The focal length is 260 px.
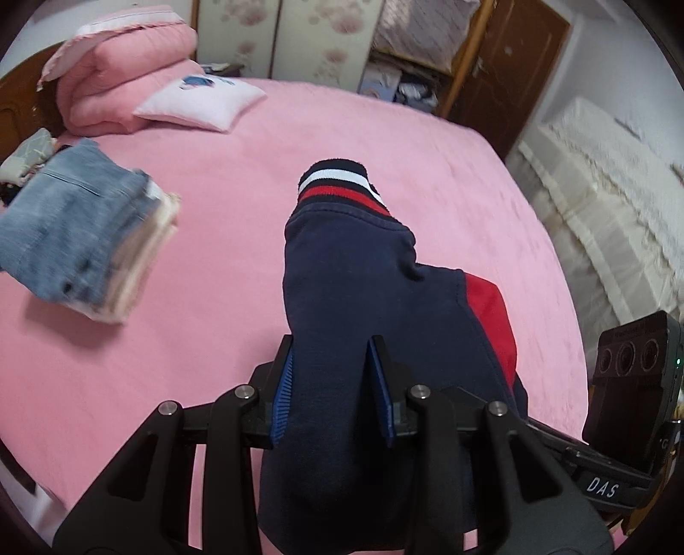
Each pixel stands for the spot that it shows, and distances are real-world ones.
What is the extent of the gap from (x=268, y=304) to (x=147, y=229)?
1.055ft

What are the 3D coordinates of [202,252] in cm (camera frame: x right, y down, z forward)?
(-27.3, -4.6, 49.1)

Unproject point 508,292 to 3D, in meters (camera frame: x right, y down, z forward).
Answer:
(0.448, 0.046, 0.578)

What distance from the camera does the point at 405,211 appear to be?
678 mm

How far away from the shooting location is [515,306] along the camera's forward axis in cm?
55.4

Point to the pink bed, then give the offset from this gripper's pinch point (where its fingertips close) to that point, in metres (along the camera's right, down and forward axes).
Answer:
(214, 179), offset (-0.333, -0.295, 0.504)

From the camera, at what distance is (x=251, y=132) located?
0.819 meters

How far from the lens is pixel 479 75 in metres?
2.046

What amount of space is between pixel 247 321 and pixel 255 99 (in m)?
1.117

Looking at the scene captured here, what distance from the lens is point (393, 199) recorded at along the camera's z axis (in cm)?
70.0

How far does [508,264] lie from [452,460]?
2.493 feet

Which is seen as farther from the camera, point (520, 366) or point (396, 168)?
point (396, 168)

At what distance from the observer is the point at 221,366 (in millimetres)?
372

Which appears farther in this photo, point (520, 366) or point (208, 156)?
point (208, 156)

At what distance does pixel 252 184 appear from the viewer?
2.117 feet

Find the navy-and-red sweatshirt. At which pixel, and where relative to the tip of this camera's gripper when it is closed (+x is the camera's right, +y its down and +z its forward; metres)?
(364, 299), offset (0.015, -0.022, 0.003)

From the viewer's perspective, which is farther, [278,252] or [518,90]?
[518,90]

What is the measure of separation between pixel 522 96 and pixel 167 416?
3.679 meters

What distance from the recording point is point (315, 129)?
89.2cm
